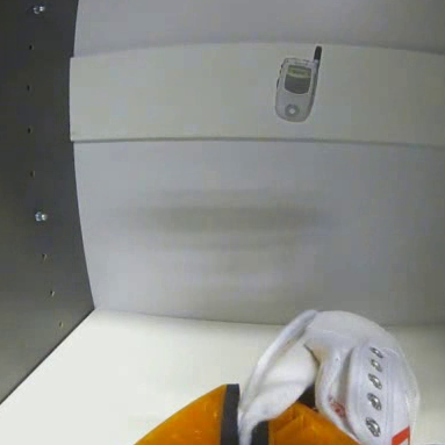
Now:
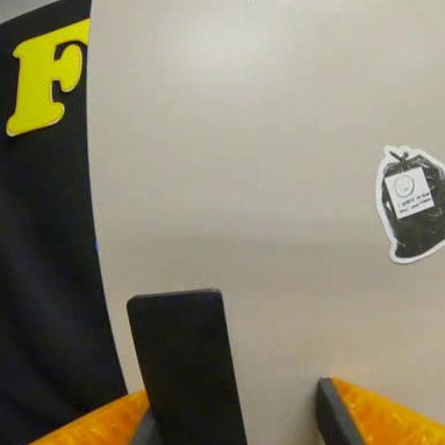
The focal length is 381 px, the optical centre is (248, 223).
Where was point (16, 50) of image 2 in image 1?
out of view
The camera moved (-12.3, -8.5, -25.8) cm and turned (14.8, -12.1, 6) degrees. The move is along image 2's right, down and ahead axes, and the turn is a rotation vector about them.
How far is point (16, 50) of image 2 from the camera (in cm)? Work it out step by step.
Match in image 1: out of view, so can't triangulate
Depth ≈ 73.4 cm
